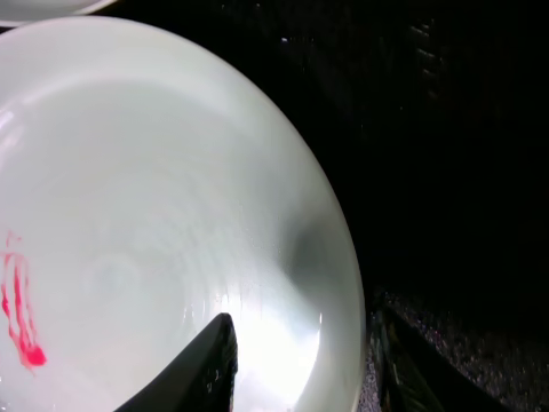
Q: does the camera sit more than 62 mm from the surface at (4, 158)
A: yes
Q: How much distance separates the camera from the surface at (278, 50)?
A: 120 mm
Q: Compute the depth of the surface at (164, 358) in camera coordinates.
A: 130 mm
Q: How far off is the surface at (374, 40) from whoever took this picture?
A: 112 mm
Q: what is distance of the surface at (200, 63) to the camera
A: 113 mm
